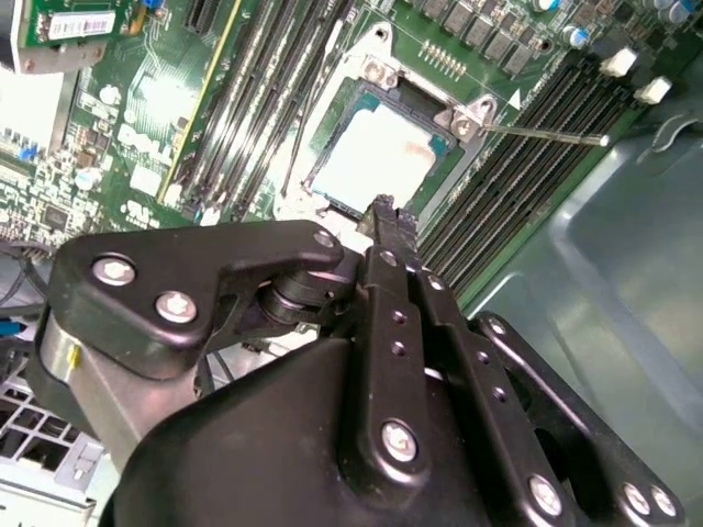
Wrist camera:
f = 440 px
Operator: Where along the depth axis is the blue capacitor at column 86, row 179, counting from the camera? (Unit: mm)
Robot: 210
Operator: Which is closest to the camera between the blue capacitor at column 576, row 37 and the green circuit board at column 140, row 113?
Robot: blue capacitor
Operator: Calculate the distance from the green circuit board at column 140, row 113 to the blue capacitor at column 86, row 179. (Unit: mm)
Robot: 43
